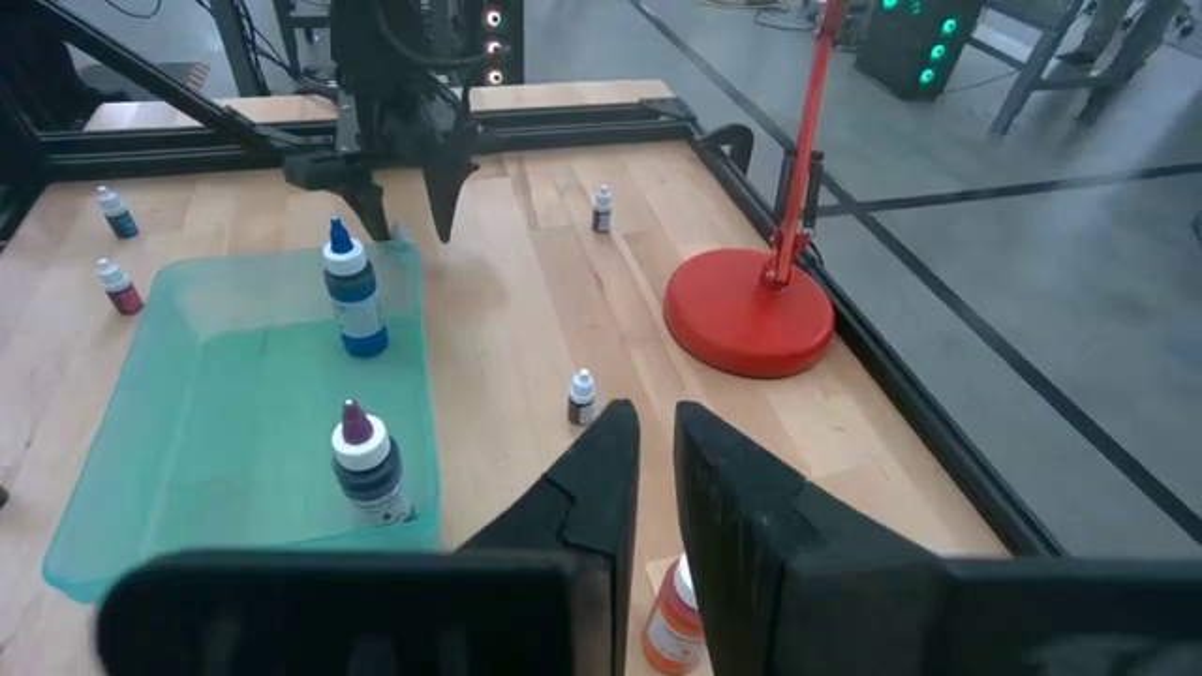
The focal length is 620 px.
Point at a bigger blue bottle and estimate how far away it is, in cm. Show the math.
Position in the image: (348, 265)
Endpoints: (329, 292), (375, 281)
Size in pixels = sqrt((375 - 329)**2 + (292 - 281)**2) = 47 px
Physical size ~ 3.2 cm
Distance = focal length * physical size / size in pixels = 620 * 3.2 / 47 = 42.2 cm
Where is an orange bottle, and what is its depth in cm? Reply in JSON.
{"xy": [673, 637], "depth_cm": 31.0}
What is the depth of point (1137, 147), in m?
3.233
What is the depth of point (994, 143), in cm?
315.0
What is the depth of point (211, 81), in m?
2.379
